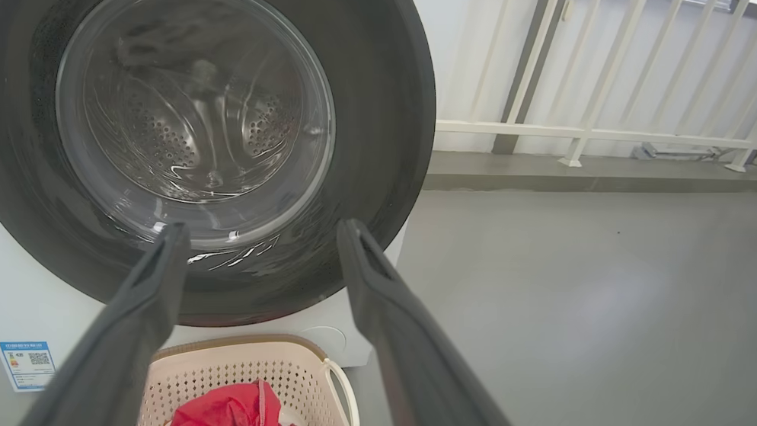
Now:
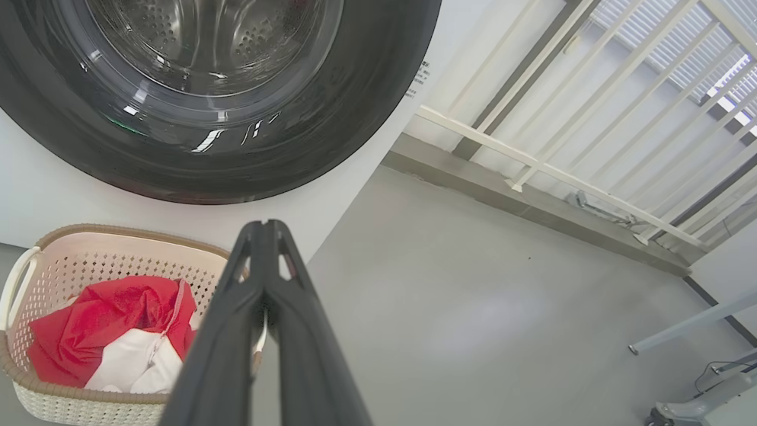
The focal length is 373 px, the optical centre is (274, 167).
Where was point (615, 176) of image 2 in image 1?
[673, 115]
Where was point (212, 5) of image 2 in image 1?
[215, 114]
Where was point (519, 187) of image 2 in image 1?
[576, 162]
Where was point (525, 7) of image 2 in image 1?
out of view
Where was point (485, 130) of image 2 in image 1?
[516, 120]
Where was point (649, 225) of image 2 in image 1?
[737, 149]
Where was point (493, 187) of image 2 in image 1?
[548, 173]
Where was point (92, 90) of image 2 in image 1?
[134, 223]
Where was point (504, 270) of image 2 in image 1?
[597, 256]
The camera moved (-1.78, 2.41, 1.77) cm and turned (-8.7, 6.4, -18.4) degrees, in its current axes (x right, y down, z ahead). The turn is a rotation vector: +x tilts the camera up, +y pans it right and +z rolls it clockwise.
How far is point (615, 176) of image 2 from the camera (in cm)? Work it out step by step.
In image 1: (673, 115)
Lens distortion: too large to triangulate
Depth: about 186.7 cm
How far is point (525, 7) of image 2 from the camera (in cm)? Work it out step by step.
In image 1: out of view, so can't triangulate
Depth: about 136.4 cm
